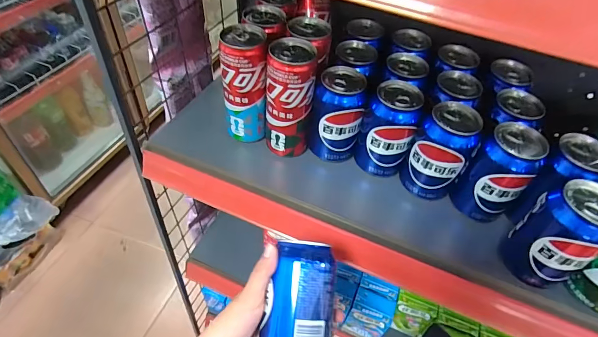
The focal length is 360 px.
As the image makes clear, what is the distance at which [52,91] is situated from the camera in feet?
5.016

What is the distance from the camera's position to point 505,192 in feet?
1.265

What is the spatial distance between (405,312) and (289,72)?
45.9 centimetres

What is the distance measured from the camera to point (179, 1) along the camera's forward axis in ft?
1.570

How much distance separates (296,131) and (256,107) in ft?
0.195

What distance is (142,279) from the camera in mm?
1524

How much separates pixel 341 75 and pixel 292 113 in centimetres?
7.4

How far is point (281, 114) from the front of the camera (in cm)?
42.4

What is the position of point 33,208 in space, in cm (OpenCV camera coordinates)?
(-100.8, 15.3, 135.5)

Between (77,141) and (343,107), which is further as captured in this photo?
(77,141)

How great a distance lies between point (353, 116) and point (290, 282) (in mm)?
215

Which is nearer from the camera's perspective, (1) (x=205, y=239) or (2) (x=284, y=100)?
(2) (x=284, y=100)

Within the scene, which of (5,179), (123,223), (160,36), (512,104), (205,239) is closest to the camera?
(512,104)

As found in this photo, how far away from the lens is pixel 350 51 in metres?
0.463

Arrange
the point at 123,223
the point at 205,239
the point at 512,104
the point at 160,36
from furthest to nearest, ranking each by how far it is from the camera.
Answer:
1. the point at 123,223
2. the point at 205,239
3. the point at 160,36
4. the point at 512,104

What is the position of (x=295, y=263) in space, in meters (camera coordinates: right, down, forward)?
(-0.003, 0.087, 0.325)

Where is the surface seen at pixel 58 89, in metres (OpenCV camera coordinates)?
(-1.046, -0.344, 1.554)

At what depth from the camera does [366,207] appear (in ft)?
1.715

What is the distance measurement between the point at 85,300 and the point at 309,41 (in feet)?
4.820

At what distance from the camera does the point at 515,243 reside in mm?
385

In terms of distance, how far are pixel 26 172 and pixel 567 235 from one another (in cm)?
164.1

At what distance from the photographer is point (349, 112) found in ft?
1.421

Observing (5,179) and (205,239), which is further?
(5,179)
